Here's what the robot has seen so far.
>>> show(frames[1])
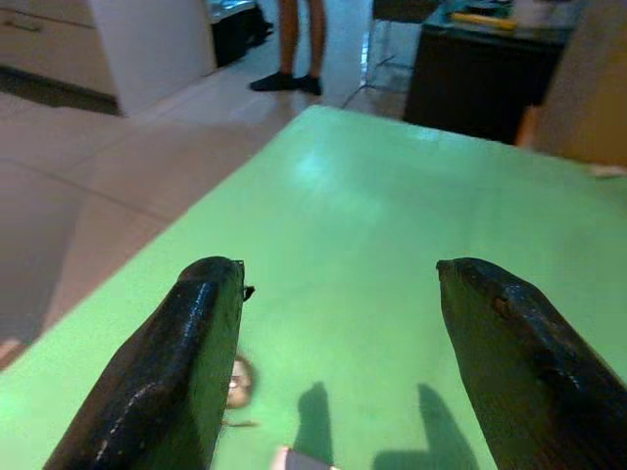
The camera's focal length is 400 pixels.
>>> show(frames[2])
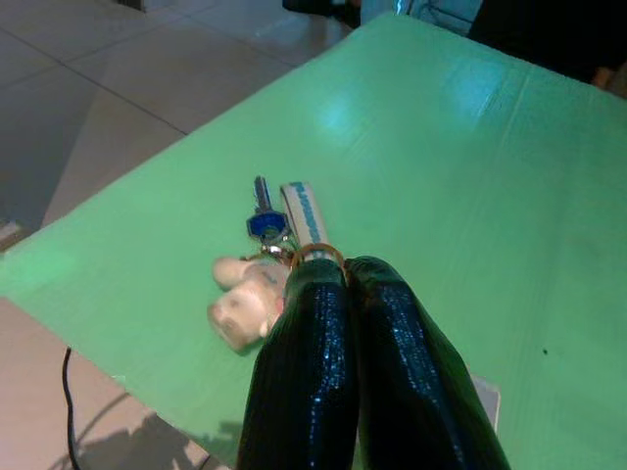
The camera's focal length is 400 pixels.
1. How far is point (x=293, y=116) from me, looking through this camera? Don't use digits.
twenty-four centimetres
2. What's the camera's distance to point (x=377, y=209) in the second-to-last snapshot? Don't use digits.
thirty-three centimetres
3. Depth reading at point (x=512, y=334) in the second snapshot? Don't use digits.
seventeen centimetres
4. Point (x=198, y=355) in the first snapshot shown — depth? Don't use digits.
six centimetres
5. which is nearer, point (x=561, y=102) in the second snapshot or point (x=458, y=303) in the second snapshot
point (x=458, y=303) in the second snapshot
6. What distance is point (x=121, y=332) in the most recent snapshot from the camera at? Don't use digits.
fourteen centimetres
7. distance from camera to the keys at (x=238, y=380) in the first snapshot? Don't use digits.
twenty centimetres
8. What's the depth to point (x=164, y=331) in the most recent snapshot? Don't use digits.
fourteen centimetres
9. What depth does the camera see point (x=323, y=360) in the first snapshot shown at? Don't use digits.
twenty-two centimetres
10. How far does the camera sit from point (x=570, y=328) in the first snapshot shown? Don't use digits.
seven centimetres
